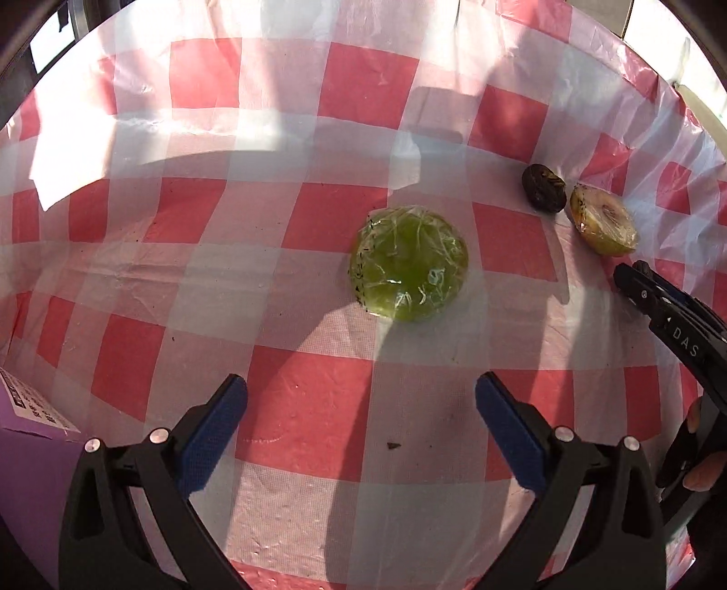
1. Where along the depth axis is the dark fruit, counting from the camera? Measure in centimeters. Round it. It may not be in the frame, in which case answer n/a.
14 centimeters
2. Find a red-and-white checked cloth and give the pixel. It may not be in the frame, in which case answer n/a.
(300, 409)
